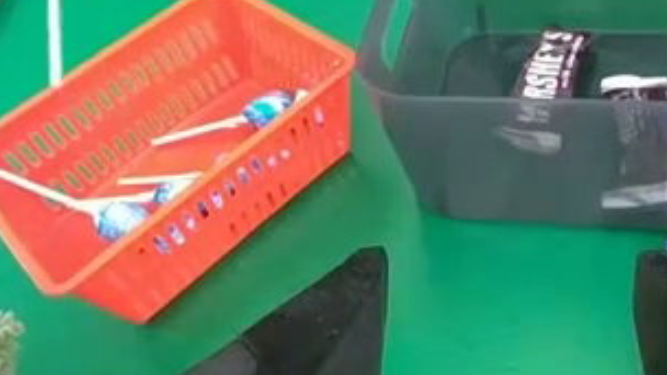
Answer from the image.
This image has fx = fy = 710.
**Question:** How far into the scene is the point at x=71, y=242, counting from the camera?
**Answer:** The depth of the point at x=71, y=242 is 34.1 cm.

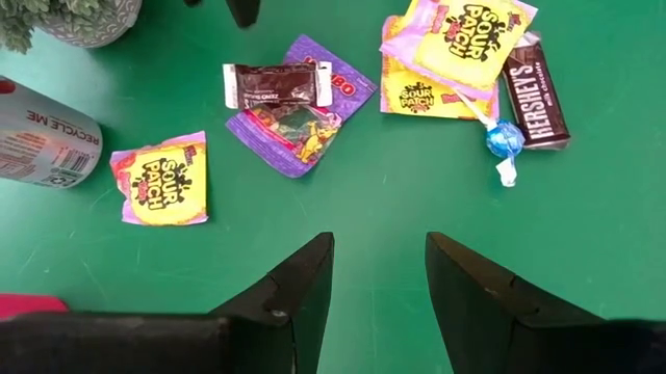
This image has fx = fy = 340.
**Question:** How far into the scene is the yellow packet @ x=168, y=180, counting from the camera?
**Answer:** The depth of the yellow packet @ x=168, y=180 is 24.8 cm.

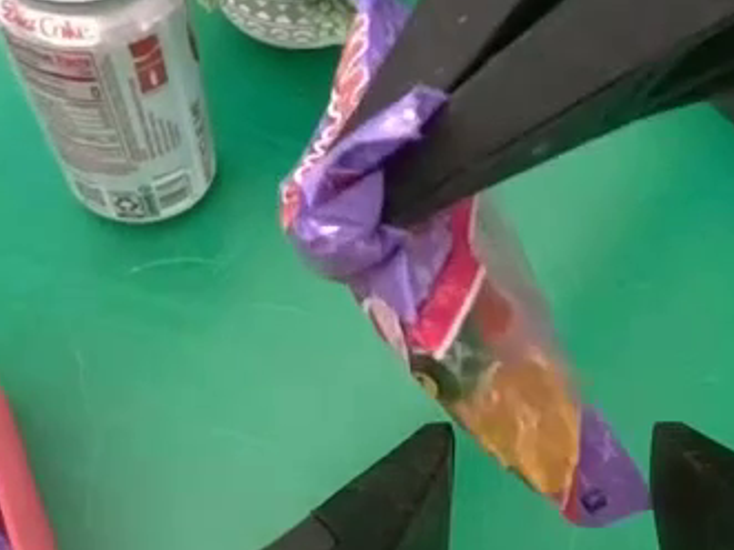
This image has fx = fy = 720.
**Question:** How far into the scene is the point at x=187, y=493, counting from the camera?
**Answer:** The depth of the point at x=187, y=493 is 29.1 cm.

